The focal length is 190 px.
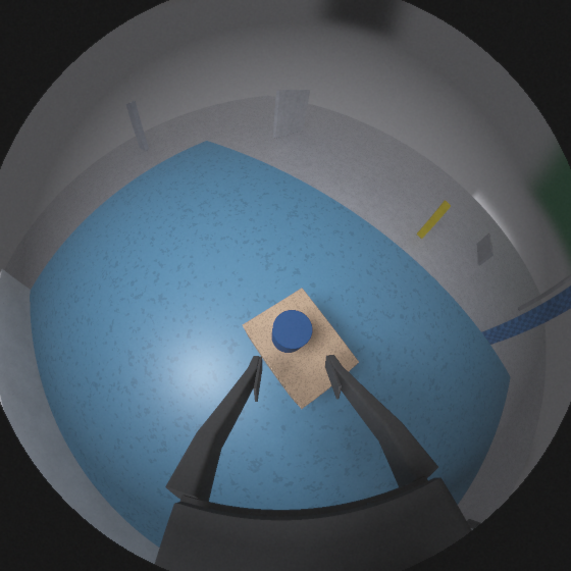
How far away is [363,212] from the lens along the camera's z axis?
1.33 m

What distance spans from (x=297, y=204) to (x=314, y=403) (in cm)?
35.7

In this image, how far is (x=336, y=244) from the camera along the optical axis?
334 mm

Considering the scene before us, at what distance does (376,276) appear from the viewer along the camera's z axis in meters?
0.31

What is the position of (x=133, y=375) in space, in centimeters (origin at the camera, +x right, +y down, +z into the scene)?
(-22.9, 13.5, 20.1)

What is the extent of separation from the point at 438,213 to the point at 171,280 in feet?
5.35

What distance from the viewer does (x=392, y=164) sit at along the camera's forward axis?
190.2 centimetres

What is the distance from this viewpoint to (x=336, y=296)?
289 mm

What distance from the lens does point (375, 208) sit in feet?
4.53

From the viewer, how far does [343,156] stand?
1761 mm

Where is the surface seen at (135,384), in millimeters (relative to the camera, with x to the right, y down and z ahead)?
(-223, 148, 196)

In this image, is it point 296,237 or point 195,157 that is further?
point 195,157

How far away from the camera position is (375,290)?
301 millimetres

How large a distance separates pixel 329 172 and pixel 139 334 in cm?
184.3

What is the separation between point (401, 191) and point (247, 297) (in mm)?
2103

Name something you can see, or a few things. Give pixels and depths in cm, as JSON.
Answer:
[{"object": "cylinder", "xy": [291, 330], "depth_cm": 15.0}, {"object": "box", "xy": [305, 361], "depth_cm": 17.4}]

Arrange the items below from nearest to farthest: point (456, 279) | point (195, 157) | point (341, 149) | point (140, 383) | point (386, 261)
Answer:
point (140, 383)
point (386, 261)
point (195, 157)
point (456, 279)
point (341, 149)
